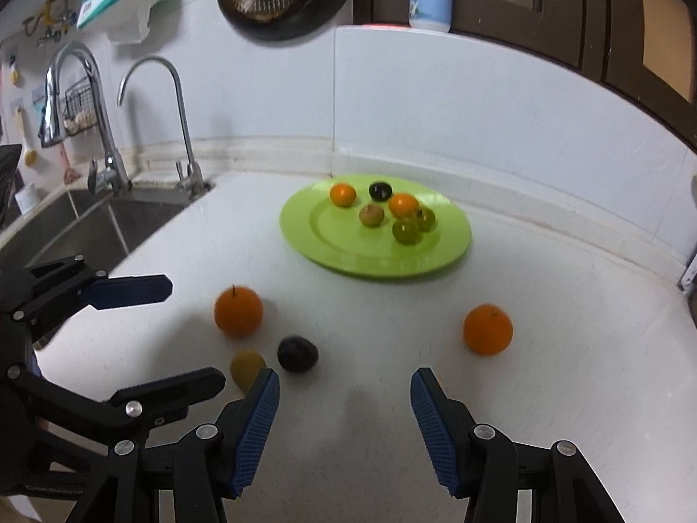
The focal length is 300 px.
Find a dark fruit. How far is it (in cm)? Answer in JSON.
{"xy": [298, 355], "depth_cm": 19.2}
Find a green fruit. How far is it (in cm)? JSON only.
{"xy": [406, 228], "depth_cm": 29.8}
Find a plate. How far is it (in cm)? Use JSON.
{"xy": [328, 233], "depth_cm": 32.2}
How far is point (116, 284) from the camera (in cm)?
13.6
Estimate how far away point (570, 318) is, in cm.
24.3
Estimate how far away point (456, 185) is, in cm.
38.7
